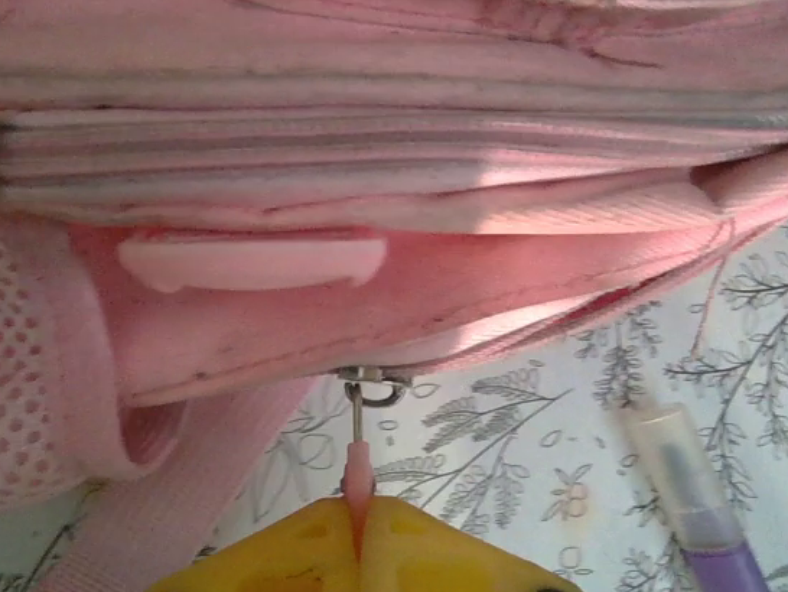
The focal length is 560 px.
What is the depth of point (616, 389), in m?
0.155
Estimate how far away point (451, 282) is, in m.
0.088
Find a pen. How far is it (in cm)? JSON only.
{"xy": [699, 514], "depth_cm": 14.4}
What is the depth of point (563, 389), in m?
0.152
